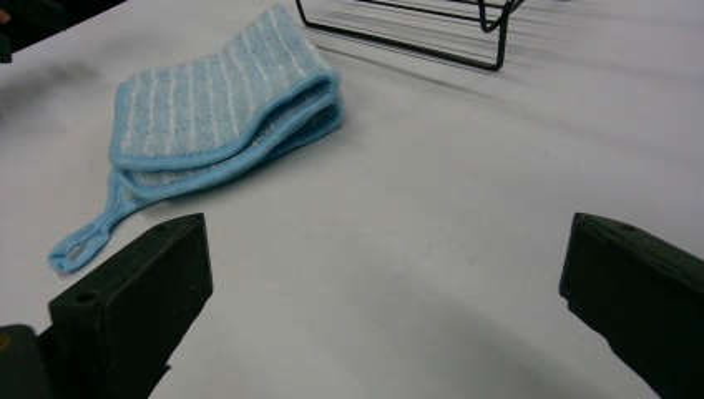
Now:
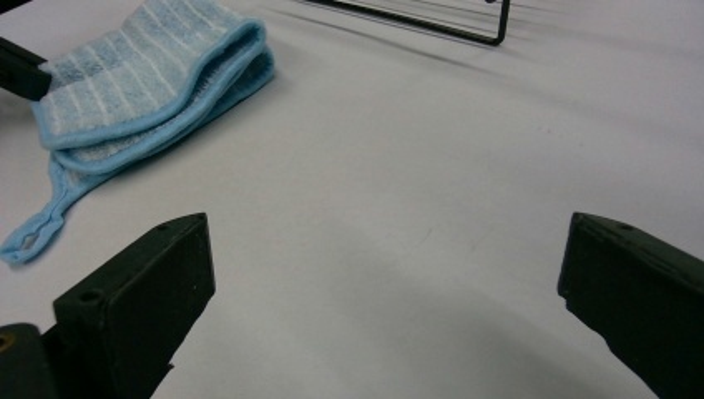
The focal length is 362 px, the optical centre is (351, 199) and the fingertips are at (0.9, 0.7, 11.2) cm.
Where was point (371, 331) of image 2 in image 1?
[372, 341]
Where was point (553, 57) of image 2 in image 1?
[549, 81]
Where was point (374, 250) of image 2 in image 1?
[378, 264]
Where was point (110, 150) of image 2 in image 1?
[164, 179]
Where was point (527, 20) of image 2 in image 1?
[524, 47]
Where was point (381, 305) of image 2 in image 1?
[382, 316]
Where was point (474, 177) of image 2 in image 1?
[474, 195]
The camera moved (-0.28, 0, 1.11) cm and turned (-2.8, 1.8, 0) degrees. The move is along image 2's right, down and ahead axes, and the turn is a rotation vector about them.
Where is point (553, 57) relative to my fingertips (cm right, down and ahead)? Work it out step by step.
Same point in image 1: (549, 81)
Lens distortion: small
Corrected for the turn = (549, 81) rotated by (2.8, -1.8, 0) degrees = (538, 63)
Shift in x = 538 - 553 = -15 px
Pixels from centre = 538 - 351 = 187 px
Depth = (focal length * move right - pixels from centre * move ahead) / shift = (362 * (-0.28) - 187 * 1.11) / (-15) = (-101.36 - 207.57) / (-15) = -308.93 / (-15) = 20.6 cm
Right of the camera = (x - centre x) * depth / focal length = (553 - 351) * 20.6 / 362 = 11.5 cm
Down from the camera = (y - centre y) * depth / focal length = (57 - 199) * 20.6 / 362 = -8.1 cm
From the fingertips = (right, down, depth) - fingertips = (11.5, -8.1, 20.6) - (0.9, 0.7, 11.2) = (10.6, -8.8, 9.4) cm
Between the fingers? no
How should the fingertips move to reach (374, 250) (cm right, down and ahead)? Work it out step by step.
Same point in image 1: (378, 264)
Lens distortion: small
Corrected for the turn = (378, 264) rotated by (2.8, -1.8, 0) degrees = (366, 246)
Shift in x = 366 - 374 = -8 px, too small to triangulate
Estimated depth: about 15.3 cm
Right of the camera = (x - centre x) * depth / focal length = (374 - 351) * 15.3 / 362 = 1.0 cm
Down from the camera = (y - centre y) * depth / focal length = (250 - 199) * 15.3 / 362 = 2.2 cm
From the fingertips = (right, down, depth) - fingertips = (1.0, 2.2, 15.3) - (0.9, 0.7, 11.2) = (0.1, 1.5, 4.1) cm
Between the fingers? no
